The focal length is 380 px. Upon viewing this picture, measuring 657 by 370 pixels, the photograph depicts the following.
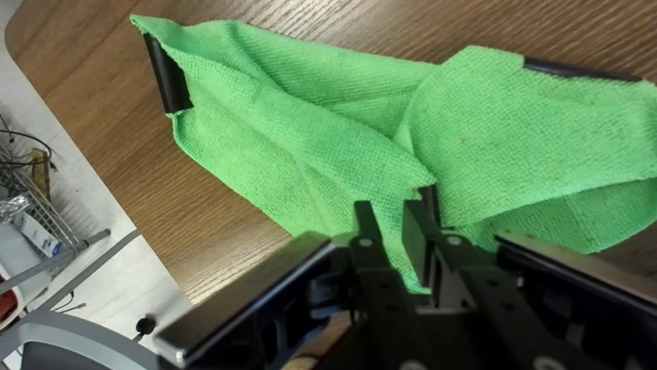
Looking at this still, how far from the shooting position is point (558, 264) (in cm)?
10.6

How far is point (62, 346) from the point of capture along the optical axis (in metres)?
0.756

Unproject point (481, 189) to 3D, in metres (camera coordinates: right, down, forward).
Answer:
(0.075, 0.002, 0.184)

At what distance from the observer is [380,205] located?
0.195m

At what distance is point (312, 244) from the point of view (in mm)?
120

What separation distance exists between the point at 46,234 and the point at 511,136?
1.386 metres

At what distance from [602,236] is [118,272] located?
1.397 metres

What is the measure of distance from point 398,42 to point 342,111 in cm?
4.7

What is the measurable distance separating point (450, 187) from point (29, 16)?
305 mm

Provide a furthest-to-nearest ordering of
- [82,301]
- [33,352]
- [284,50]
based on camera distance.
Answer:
[82,301] > [33,352] > [284,50]

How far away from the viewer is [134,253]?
123.6 centimetres

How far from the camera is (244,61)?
214mm

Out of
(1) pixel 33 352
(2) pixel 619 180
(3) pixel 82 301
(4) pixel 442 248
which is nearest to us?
(4) pixel 442 248

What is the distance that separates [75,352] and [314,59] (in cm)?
84.0

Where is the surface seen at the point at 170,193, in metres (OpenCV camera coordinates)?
(-0.113, 0.006, 0.269)

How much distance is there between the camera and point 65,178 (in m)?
1.228

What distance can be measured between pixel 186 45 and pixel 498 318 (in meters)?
0.212

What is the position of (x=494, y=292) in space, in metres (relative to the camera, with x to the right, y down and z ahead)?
(0.040, 0.026, 0.091)

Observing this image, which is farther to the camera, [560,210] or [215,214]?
[215,214]

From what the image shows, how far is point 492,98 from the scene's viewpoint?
0.180 metres

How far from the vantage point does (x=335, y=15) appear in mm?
202

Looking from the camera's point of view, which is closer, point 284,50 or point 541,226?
point 541,226
